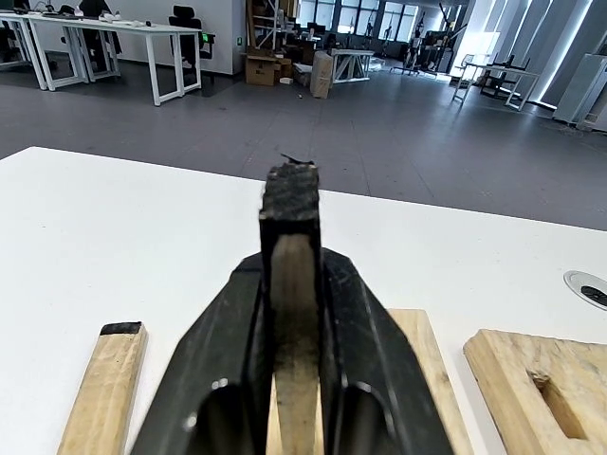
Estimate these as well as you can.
camera-to-surface at <313, 272> distance - 6.2 centimeters.
camera-to-surface at <96, 422> distance - 13.9 centimeters.
camera-to-surface at <338, 269> distance - 7.4 centimeters.
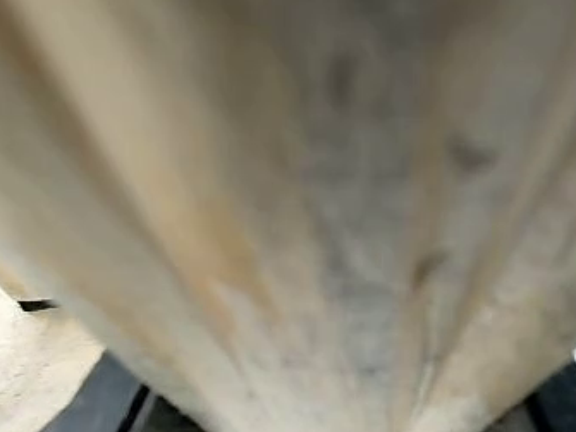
camera-to-surface at <545, 396> distance - 5.7 centimeters.
camera-to-surface at <404, 90> distance - 3.5 centimeters.
camera-to-surface at <337, 222> distance - 4.2 centimeters.
